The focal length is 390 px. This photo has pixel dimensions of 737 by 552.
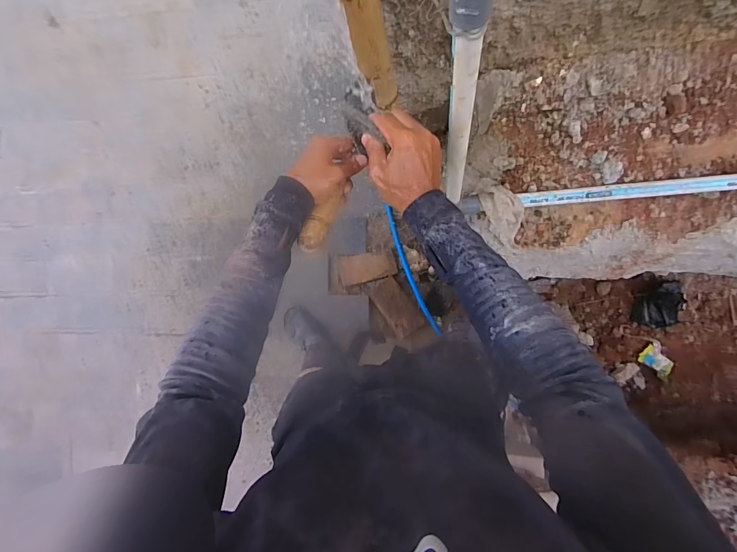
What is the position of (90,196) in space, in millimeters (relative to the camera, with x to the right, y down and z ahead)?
(-1178, -338, 1642)

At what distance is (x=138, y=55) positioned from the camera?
165.9 cm

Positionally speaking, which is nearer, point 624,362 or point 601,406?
point 601,406

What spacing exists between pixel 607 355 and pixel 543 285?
326 millimetres

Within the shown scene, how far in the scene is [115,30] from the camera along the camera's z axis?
168.5 cm

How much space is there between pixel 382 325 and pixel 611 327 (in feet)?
2.624

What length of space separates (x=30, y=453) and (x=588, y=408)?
83.95 inches

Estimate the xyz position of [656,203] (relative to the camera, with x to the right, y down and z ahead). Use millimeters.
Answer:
(523, -131, 704)

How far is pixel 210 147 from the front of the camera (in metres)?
1.569

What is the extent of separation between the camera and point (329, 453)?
1.115 feet

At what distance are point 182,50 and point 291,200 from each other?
162.5cm

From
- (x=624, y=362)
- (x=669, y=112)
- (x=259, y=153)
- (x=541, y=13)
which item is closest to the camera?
(x=541, y=13)

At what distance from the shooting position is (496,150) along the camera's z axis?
0.720 m

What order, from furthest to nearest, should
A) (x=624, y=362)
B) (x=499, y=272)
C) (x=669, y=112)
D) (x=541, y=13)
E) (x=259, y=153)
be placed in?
(x=259, y=153)
(x=624, y=362)
(x=669, y=112)
(x=541, y=13)
(x=499, y=272)

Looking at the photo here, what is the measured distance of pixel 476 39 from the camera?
31.7 centimetres

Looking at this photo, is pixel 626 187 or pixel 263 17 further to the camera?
pixel 263 17

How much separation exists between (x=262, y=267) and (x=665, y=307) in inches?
55.55

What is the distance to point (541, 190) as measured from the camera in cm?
70.5

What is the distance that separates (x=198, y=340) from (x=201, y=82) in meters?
1.582

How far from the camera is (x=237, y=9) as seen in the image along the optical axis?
1637 mm

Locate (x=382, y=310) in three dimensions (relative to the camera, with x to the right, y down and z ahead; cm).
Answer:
(5.0, 12.4, 138.3)

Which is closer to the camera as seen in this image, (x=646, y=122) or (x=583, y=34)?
(x=583, y=34)

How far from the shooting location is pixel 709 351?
4.344 ft
